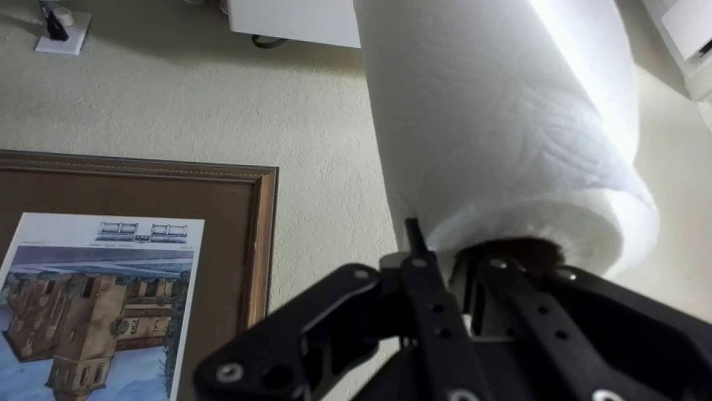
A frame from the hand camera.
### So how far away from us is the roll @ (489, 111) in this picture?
13.1 cm

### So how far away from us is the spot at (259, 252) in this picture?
61.9 cm

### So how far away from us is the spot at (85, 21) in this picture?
77.8 cm

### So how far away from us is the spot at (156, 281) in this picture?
57.4 cm

